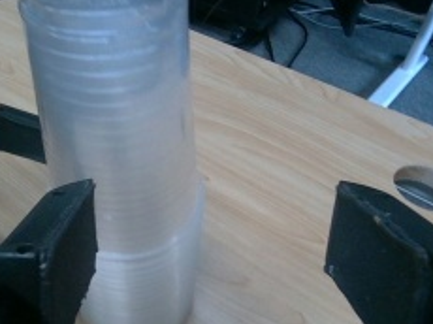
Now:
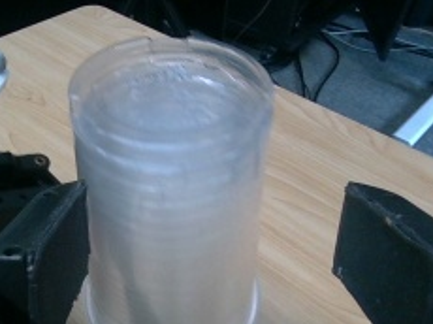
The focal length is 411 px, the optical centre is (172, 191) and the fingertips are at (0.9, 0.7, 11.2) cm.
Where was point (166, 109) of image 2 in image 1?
out of view
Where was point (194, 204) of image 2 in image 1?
[127, 73]
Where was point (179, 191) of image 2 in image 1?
[113, 59]
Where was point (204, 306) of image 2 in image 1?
[150, 201]
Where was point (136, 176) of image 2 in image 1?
[76, 47]
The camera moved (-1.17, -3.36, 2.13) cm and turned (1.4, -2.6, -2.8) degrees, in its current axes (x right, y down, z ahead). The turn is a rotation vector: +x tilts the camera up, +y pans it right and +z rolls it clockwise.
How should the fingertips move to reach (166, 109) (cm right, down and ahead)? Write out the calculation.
Same point in image 1: out of view, so can't triangulate
Depth by eye ≈ 10.7 cm
Right of the camera = (x − centre x) × depth ÷ focal length = (166 − 172) × 10.7 ÷ 411 = -0.2 cm
Down from the camera = (y − centre y) × depth ÷ focal length = (109 − 191) × 10.7 ÷ 411 = -2.1 cm
From the fingertips = (right, down, depth) − fingertips = (-0.2, -2.1, 10.7) − (0.9, 0.7, 11.2) = (-1.1, -2.8, -0.5) cm
Would the fingertips close on that exact spot? no
